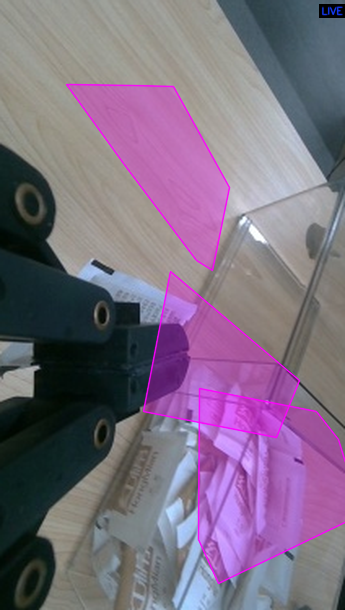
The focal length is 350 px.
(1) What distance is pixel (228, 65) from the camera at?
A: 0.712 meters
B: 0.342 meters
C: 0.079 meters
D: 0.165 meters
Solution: B
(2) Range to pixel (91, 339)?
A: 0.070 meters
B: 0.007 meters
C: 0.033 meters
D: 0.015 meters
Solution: A
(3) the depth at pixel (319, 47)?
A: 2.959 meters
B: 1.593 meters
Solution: B
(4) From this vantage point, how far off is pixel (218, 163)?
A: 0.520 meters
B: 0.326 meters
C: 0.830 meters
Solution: B
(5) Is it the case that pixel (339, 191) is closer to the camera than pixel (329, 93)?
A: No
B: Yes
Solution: B
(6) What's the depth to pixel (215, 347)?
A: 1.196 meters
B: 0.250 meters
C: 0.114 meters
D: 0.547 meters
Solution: B
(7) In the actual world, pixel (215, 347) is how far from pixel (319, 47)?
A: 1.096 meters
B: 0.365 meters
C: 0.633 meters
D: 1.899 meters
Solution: D
